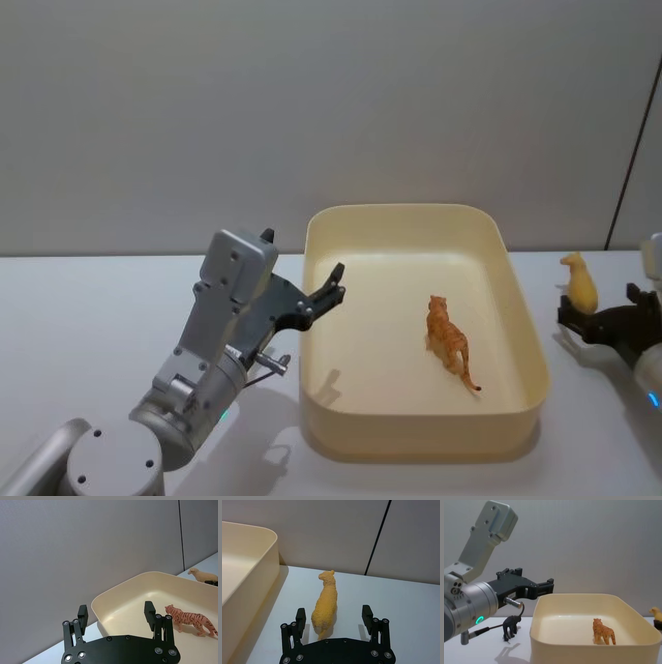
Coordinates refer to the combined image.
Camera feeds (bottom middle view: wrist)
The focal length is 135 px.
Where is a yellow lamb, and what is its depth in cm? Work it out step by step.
Pixel: (326, 602)
Edges: (315, 604), (337, 607)
Size in pixels = sqrt((337 - 315)^2 + (607 - 604)^2) = 22 px
Real size: about 2.8 cm
Distance = focal length * real size / size in pixels = 135 * 2.8 / 22 = 17.2 cm
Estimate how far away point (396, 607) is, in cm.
25.2
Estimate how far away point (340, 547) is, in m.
0.274
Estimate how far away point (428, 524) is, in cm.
22.5
